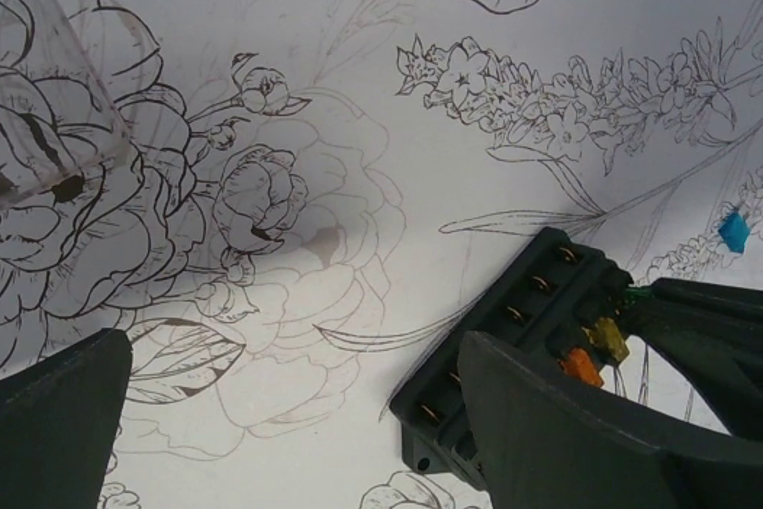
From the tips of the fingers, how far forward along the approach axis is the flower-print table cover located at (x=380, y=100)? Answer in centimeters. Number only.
7.3

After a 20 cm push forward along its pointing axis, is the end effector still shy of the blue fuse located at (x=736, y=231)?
No.

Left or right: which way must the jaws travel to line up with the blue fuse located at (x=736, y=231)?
right

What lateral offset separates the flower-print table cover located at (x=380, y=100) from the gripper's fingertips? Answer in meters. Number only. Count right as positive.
0.032

